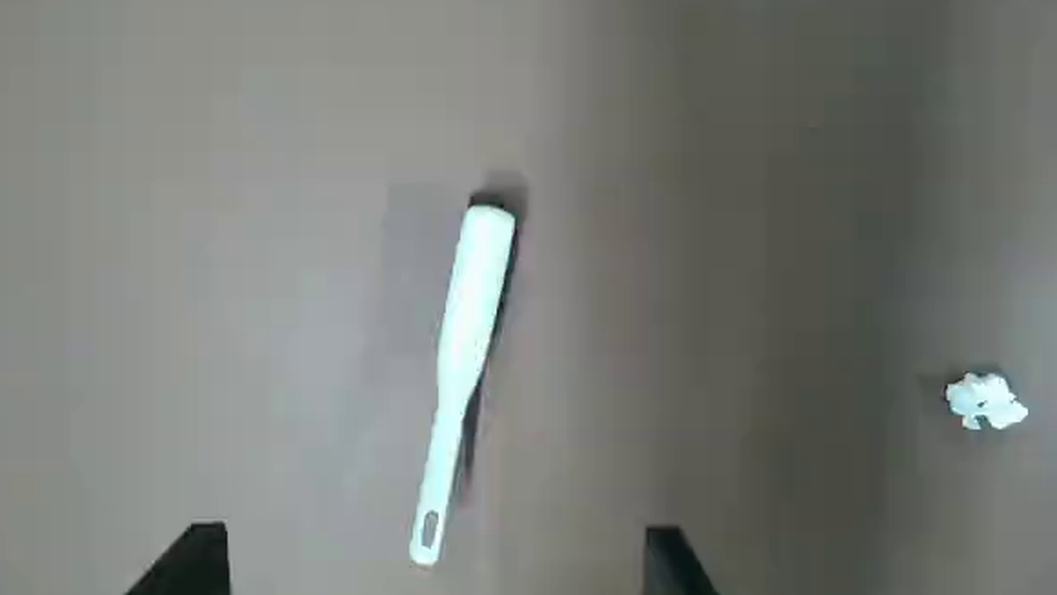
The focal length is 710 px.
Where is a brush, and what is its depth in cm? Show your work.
Position in the image: (461, 353)
Edge pixels: (421, 565), (493, 206)
Apparent size = √((493 - 421)² + (565 - 206)²) = 366 px
True size ≈ 30.8 cm
Depth = focal length × true size / apparent size = 710 × 30.8 / 366 = 59.7 cm
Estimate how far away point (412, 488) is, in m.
0.621
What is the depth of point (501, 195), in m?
0.573
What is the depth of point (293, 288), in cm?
59.1
